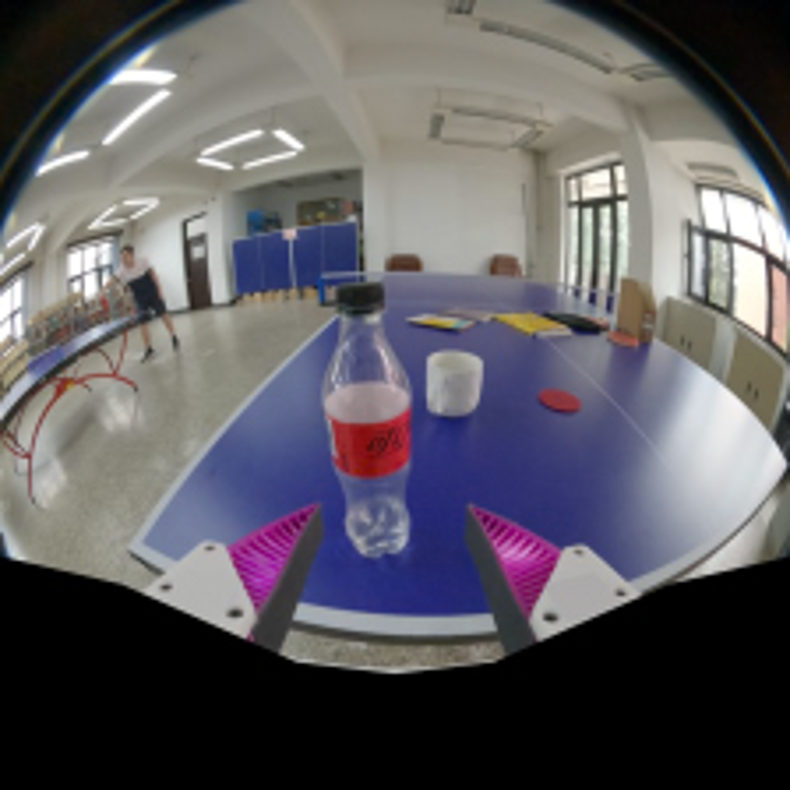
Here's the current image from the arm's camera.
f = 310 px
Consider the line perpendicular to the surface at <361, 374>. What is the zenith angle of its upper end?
around 69 degrees
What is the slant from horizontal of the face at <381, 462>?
around 88 degrees
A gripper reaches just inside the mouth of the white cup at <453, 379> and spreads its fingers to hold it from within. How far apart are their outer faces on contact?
around 8 cm
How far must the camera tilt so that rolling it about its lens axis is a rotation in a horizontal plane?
around 63 degrees
